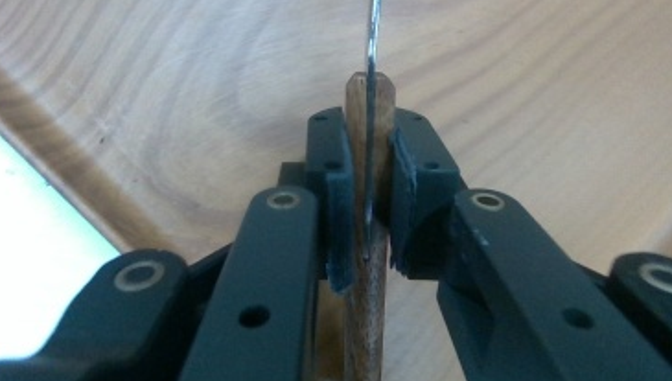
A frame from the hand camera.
Prompt: Give me the range from the camera to the spot at pixel (396, 137).
Response: Approx. 4 in.

Prompt: From the camera's point of view, which is nearer: the spot at pixel (205, 159) or the spot at pixel (492, 203)?
Response: The spot at pixel (492, 203).

Prompt: From where this photo was taken, how far away is the spot at pixel (444, 96)?
Response: Approx. 5 in.

Prompt: Of the spot at pixel (606, 304) and the spot at pixel (105, 89), which has the smaller depth?
Response: The spot at pixel (606, 304).

Prompt: What's the range from the camera to the spot at pixel (301, 85)?
Response: Approx. 5 in.

